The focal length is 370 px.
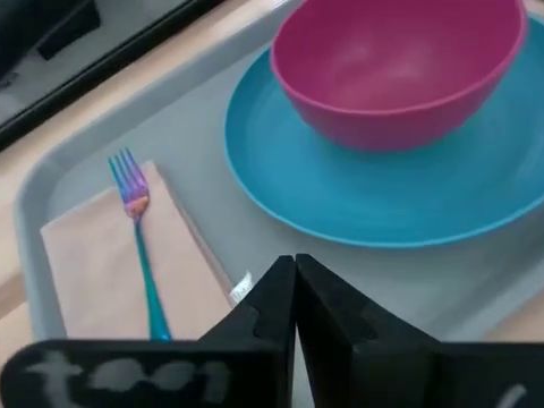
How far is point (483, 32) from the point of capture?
0.806ft

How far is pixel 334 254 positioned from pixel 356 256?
0.048 ft

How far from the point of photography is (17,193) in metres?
0.35

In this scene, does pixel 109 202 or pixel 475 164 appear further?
pixel 109 202

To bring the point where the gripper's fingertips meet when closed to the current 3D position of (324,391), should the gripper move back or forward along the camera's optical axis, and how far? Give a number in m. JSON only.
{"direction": "back", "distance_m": 0.034}

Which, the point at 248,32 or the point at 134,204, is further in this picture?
the point at 248,32

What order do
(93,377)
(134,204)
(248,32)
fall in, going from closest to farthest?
(93,377) → (134,204) → (248,32)

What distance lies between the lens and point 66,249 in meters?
0.31

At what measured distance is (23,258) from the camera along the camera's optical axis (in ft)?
0.98

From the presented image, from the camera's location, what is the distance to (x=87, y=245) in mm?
308

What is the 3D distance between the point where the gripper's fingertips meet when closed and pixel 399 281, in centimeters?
14.5

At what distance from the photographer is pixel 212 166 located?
327 mm

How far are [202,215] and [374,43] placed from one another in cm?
20.0

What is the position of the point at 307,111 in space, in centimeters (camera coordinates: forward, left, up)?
(22.9, -2.2, 5.7)

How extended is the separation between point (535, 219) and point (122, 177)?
1.083ft

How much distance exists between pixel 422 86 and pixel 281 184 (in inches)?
5.35

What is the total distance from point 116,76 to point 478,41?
39.9 centimetres

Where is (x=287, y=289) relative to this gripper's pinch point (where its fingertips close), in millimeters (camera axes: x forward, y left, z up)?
(-29, 4, 1)

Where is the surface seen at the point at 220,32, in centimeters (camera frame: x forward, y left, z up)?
(45.0, 6.4, 21.1)

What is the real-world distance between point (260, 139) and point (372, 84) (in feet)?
0.34

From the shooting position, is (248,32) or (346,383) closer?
(346,383)

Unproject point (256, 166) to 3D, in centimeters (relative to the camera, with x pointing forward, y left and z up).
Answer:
(29.6, 1.3, 3.0)

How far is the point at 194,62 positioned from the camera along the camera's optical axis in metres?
0.39

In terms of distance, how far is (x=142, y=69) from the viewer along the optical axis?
17.77 inches

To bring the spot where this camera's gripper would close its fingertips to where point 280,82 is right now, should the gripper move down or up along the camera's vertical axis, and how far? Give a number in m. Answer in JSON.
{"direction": "up", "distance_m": 0.097}

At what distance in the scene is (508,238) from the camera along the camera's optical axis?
0.754ft

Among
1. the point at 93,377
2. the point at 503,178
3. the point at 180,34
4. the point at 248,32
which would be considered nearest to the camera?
the point at 93,377
